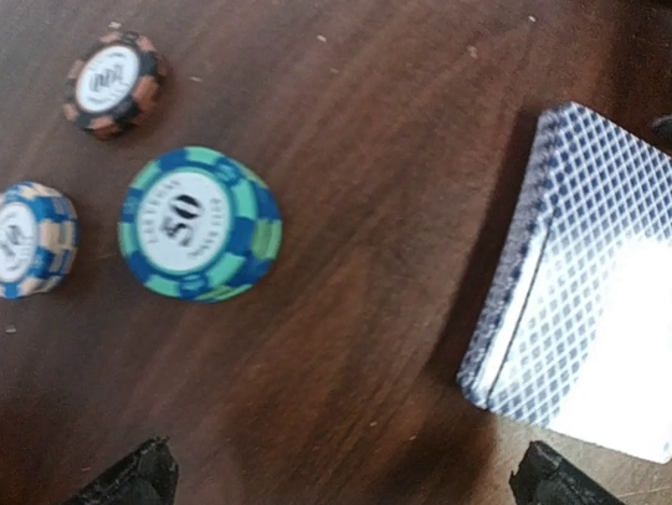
[INFO] true distance the surface at (x=98, y=167) to the surface at (x=383, y=213) (cm): 10
[INFO] the surface at (x=98, y=167) camera depth (cm): 13
[INFO] depth of the surface at (x=383, y=213) (cm): 12
[INFO] camera range to the surface at (x=35, y=469) (cm): 12
[INFO] depth reading for the surface at (x=251, y=236) (cm): 10
[INFO] the surface at (x=385, y=366) distance to camera (cm): 11
